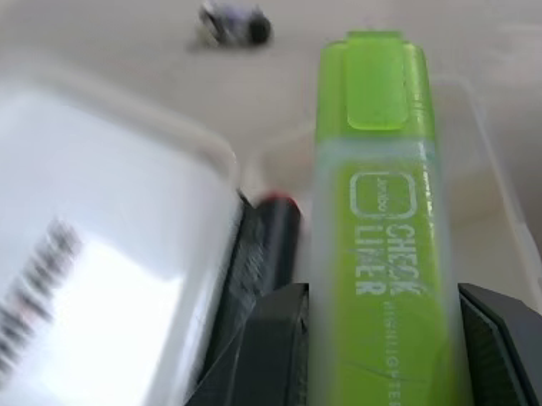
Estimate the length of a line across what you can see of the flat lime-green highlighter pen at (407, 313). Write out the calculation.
Actual size ≈ 2.3 cm
Edge pixels: (312, 313), (459, 313)
Size in the image = 459 - 312 = 147 px
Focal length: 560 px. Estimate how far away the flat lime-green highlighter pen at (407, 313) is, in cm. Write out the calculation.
Depth = focal length · actual size / size in the image = 560 · 2.3 / 147 = 8.8 cm
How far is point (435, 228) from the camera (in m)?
0.09
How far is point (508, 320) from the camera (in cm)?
7.7
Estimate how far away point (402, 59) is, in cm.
11.9
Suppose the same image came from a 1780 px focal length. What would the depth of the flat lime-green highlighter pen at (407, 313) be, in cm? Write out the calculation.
Depth = focal length · actual size / size in the image = 1780 · 2.3 / 147 = 27.9 cm
